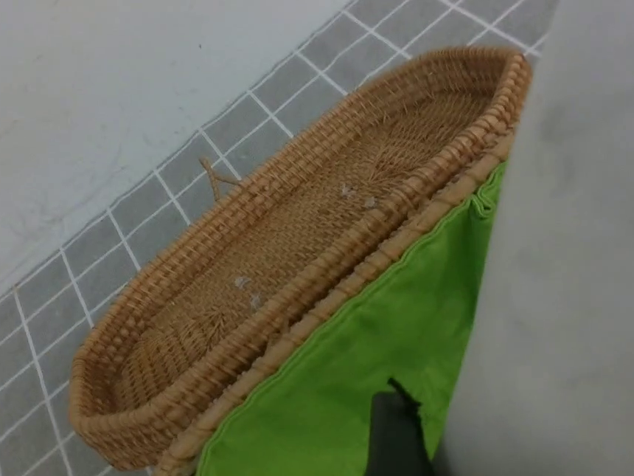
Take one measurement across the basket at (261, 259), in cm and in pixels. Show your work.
Physical size ≈ 26.3 cm
Edge pixels: (78, 432), (485, 49)
Size in the image = √((485 - 78)² + (432 - 49)²) = 559 px
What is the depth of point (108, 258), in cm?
49.7
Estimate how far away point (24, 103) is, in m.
0.458
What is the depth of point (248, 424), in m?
0.238
